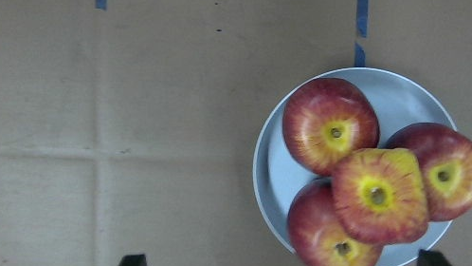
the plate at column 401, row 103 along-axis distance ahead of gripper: 9.2in
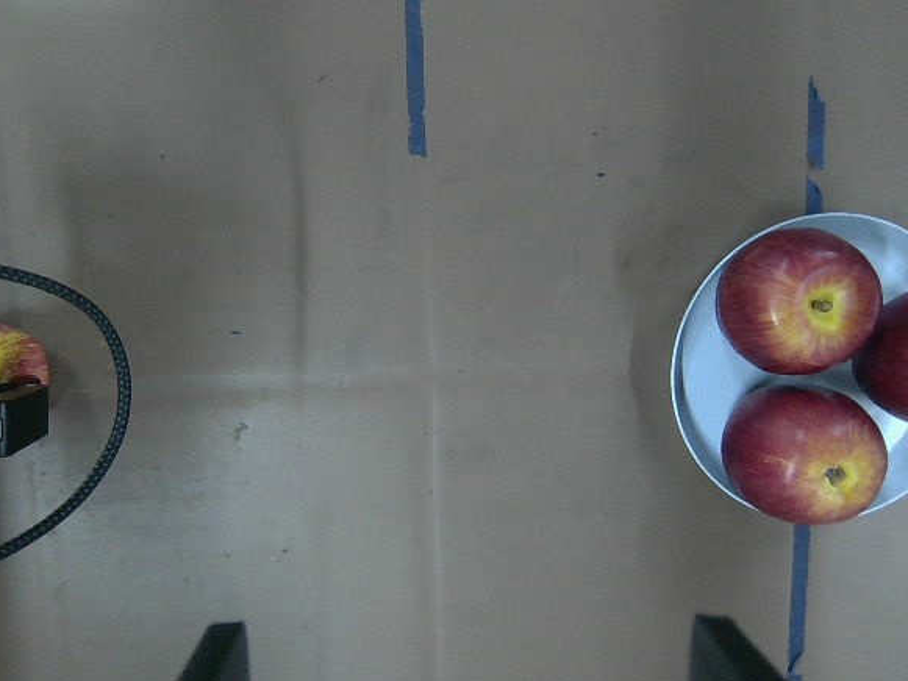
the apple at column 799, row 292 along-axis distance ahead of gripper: 8.7in
